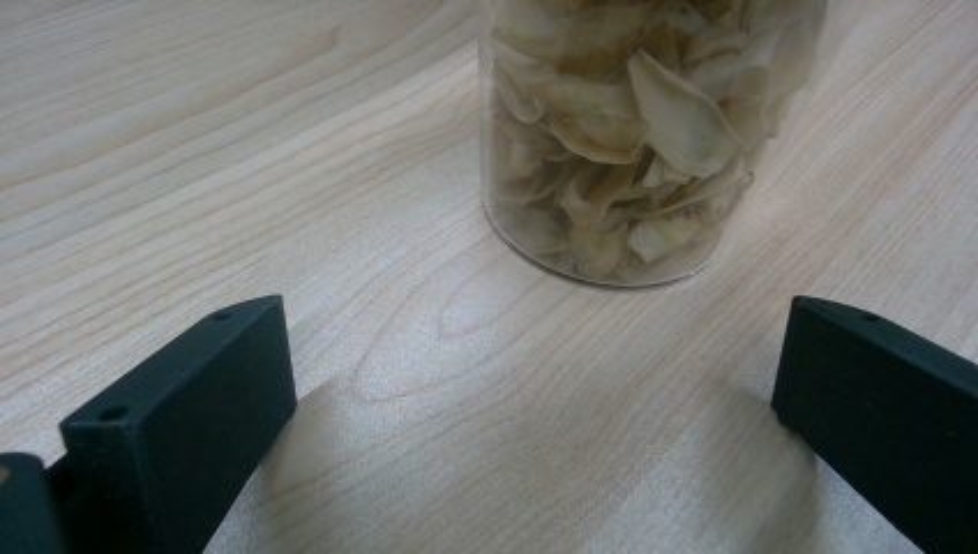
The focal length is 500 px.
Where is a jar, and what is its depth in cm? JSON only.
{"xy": [637, 88], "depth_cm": 10.2}
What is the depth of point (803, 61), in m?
0.101
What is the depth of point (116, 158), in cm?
17.3
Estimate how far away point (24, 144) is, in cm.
17.6
